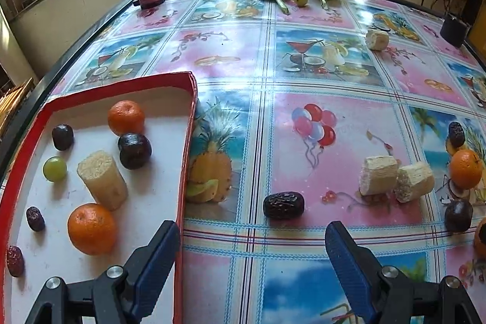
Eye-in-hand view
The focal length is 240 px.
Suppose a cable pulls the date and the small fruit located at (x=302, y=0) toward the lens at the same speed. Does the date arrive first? Yes.
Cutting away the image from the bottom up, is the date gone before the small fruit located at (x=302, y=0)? Yes.
